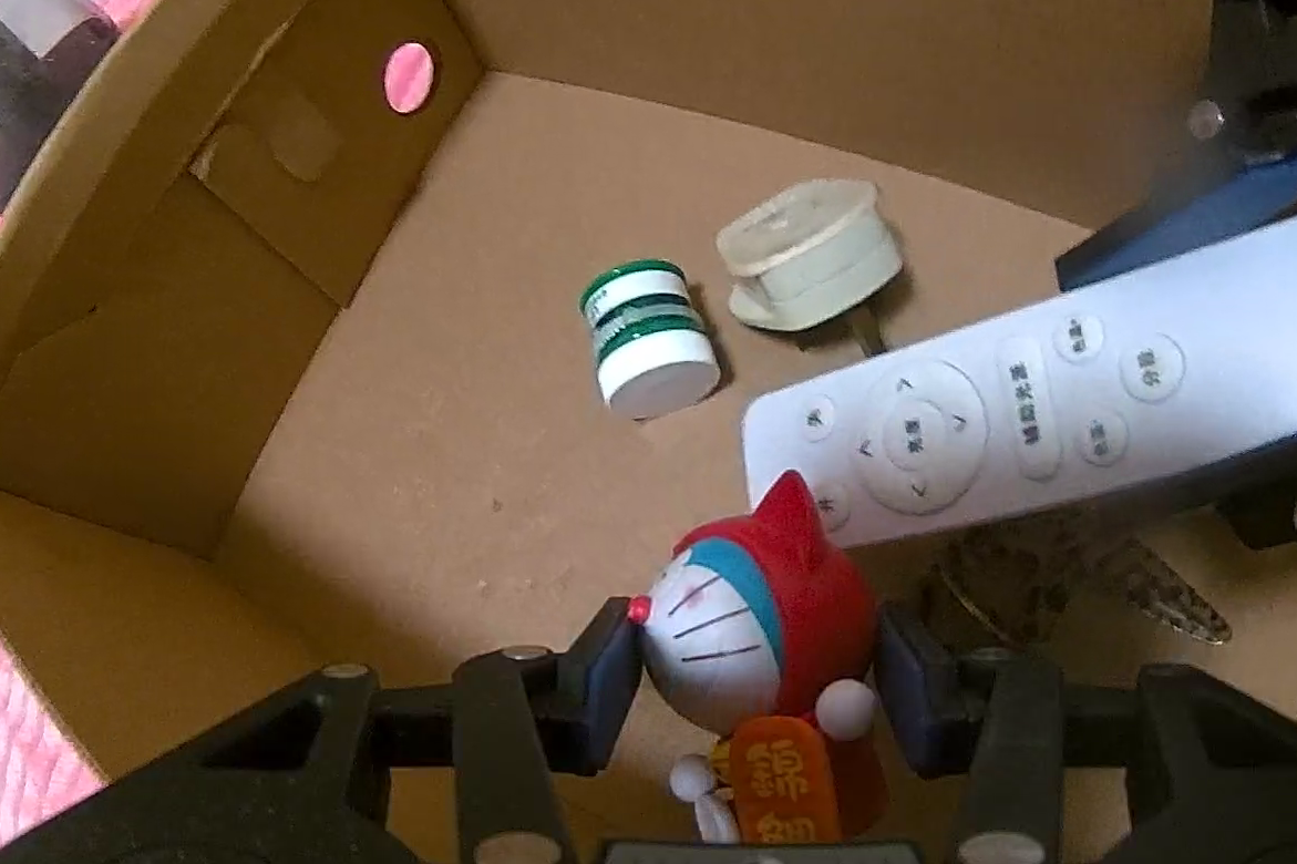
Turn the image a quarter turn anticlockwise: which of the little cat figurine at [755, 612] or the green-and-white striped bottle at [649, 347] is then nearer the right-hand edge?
the little cat figurine

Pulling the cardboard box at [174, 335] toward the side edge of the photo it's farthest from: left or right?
right

